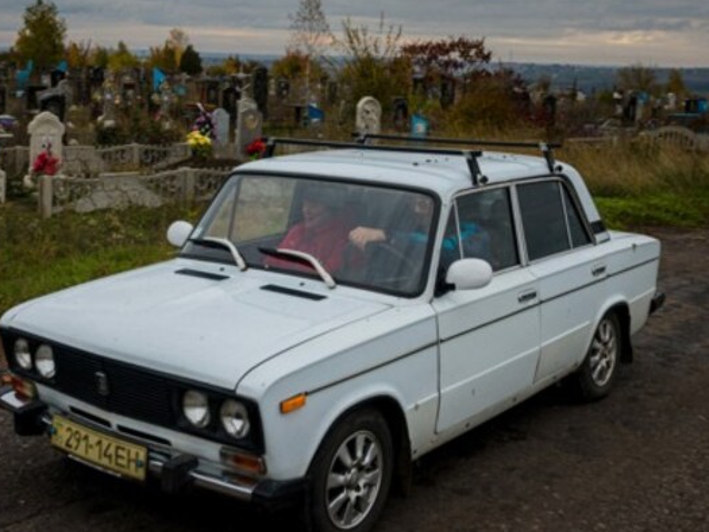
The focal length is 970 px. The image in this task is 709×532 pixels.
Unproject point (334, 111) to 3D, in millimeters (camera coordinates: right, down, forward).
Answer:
(-574, -4342, 27077)

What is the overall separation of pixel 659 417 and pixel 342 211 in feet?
8.66

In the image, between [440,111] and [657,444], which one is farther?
[440,111]

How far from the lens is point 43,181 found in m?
12.4

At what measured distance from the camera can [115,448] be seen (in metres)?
4.04

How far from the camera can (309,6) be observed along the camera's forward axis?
25.8m

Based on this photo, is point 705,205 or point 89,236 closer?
point 89,236

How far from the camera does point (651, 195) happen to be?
52.6 ft

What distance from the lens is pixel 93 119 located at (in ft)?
80.1

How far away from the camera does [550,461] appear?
17.8ft

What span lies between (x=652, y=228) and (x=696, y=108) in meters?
24.3

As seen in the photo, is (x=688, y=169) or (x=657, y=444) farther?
(x=688, y=169)

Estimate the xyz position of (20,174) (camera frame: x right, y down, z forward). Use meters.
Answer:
(-5.41, -1.48, 15.32)

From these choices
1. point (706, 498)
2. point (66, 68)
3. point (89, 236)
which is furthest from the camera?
point (66, 68)

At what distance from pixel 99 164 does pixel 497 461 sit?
1160 cm

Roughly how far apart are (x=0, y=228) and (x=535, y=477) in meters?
7.98

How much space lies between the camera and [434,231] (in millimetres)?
4806

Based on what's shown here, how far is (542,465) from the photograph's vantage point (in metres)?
5.36

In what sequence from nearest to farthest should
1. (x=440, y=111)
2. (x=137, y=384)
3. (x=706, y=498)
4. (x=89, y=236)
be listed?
1. (x=137, y=384)
2. (x=706, y=498)
3. (x=89, y=236)
4. (x=440, y=111)

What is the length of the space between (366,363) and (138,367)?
961 millimetres

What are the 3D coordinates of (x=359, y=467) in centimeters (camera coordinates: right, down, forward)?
(2, 88, 426)

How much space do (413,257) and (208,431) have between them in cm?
145

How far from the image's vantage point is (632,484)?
16.9ft
